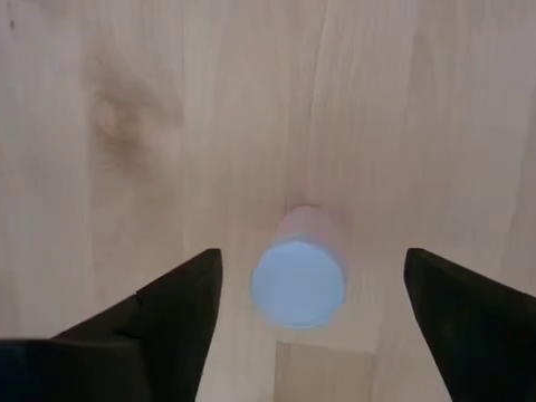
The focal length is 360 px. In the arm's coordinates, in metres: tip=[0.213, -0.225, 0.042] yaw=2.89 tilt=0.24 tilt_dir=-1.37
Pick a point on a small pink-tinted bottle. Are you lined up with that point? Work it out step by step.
Small pink-tinted bottle: pixel (298, 271)
Spot straight below the gripper: (311, 267)
Error right in the image ≈ -0.004 m
Error up in the image ≈ -0.001 m
Image right, in the arm's axes = (cos(yaw), sin(yaw)) = (cos(2.89), sin(2.89)) = (-0.969, 0.249)
Image up, in the arm's axes = (-sin(yaw), cos(yaw)) = (-0.249, -0.969)
Move = error right * image right + error up * image up = -0.004 * (-0.969, 0.249) + (-0.001) * (-0.249, -0.969) = (0.004, 0.000) m
New position = tip + move = (0.213, -0.225) + (0.004, 0.000) = (0.217, -0.225) m
Length of the move = sqrt(0.004^2 + 0.000^2) = 0.004 m
Lined up (within 0.02 m)? 0.004 < 0.02, so yes
